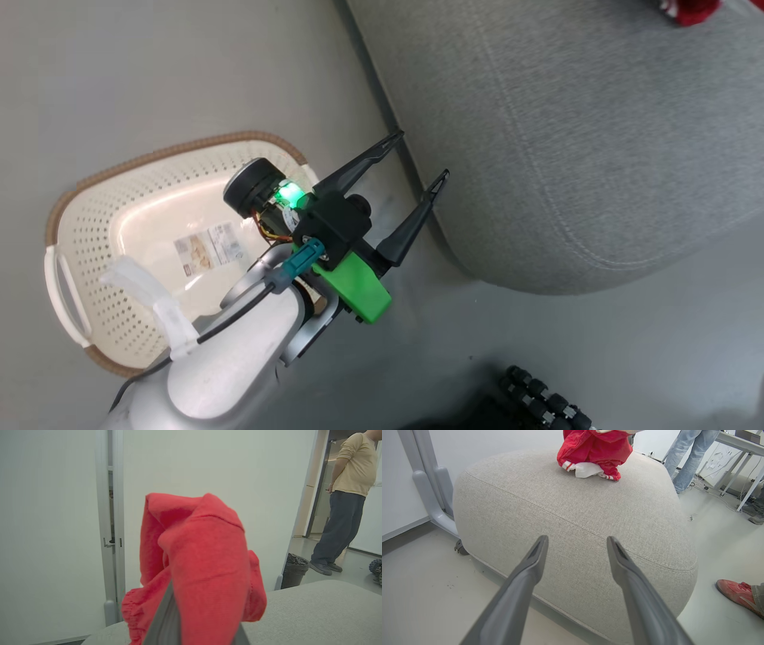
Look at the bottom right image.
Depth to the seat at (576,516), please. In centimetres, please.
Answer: 24.8 centimetres.
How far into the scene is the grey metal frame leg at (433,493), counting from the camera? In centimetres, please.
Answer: 47.4 centimetres.
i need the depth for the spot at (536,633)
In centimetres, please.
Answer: 38.7 centimetres.
